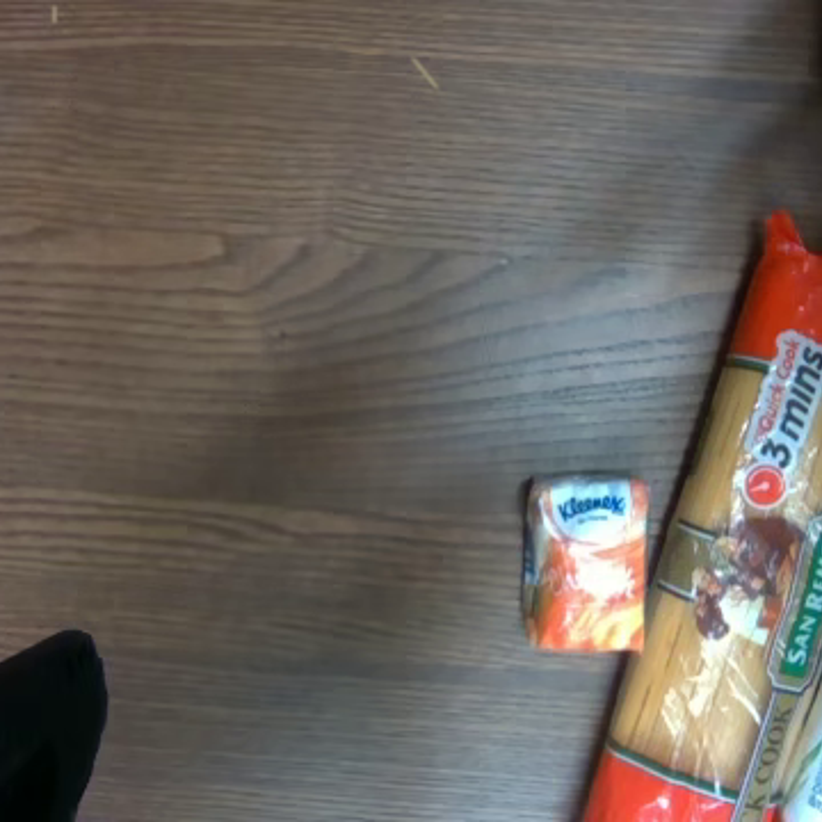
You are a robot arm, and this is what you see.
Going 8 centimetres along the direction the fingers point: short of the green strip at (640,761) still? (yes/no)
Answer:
Yes
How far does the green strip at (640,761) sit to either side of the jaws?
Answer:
For the green strip at (640,761): 7.0 centimetres to the right.
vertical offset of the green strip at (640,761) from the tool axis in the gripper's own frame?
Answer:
That's 20.9 centimetres down, gripper frame.
